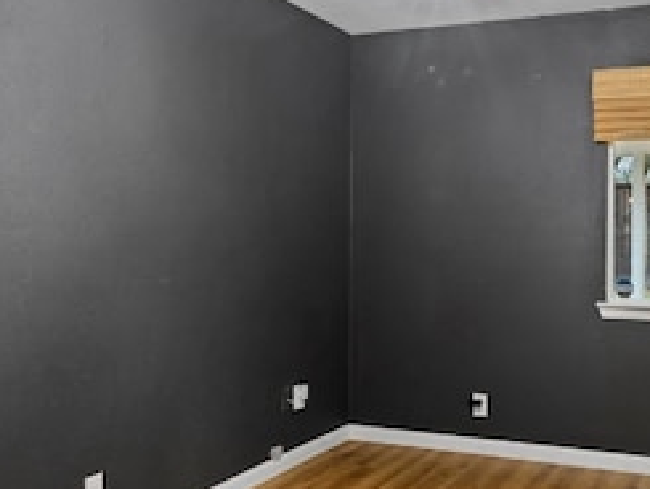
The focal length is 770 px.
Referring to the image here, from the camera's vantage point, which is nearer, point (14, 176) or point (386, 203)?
point (14, 176)

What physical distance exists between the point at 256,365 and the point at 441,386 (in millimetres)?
1175

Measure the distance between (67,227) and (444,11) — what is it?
2347 millimetres

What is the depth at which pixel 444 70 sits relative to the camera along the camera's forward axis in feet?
14.6

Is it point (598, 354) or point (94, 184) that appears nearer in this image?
point (94, 184)

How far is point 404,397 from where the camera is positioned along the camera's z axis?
456 cm

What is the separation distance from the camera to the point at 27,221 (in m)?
2.83

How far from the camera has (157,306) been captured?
3360mm

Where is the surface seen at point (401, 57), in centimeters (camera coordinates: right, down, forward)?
(48, -111, 459)

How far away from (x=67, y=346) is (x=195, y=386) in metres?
0.73

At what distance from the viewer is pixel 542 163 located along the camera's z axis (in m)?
4.15

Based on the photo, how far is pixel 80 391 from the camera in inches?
118

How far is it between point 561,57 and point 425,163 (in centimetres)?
97

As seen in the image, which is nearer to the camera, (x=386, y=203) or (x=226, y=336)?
(x=226, y=336)

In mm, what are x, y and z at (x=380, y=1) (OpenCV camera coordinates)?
(315, -1267, 4055)

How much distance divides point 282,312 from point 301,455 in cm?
81

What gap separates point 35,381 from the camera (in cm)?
284

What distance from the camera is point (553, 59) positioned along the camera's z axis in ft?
13.5

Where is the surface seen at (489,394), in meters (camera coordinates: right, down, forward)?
(0.96, 0.86, 4.29)

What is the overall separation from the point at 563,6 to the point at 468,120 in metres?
0.81

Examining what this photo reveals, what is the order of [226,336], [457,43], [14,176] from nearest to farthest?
[14,176] → [226,336] → [457,43]

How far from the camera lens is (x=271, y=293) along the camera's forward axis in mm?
4043

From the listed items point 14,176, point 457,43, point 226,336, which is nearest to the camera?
point 14,176
